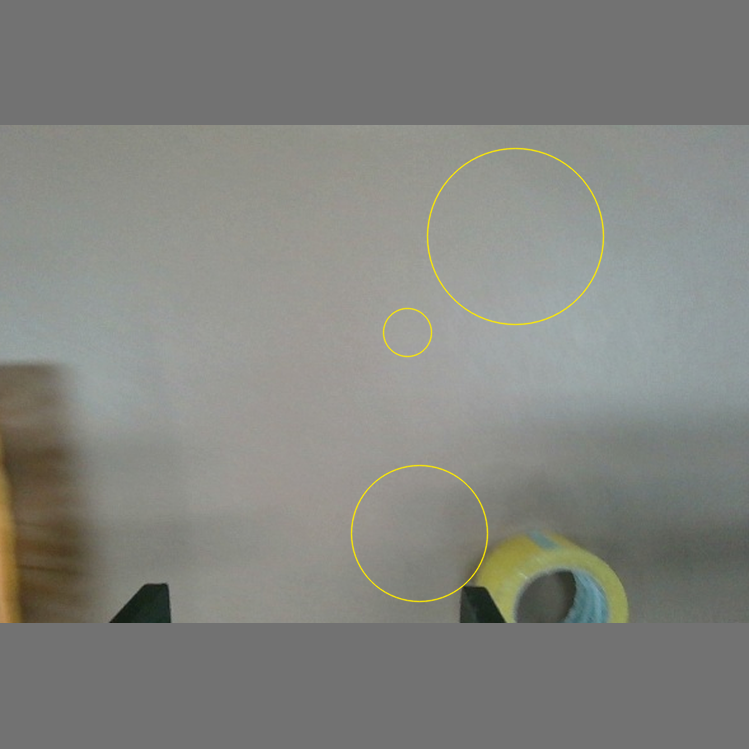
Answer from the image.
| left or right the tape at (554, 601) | right |
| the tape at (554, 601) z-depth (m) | 0.43 |
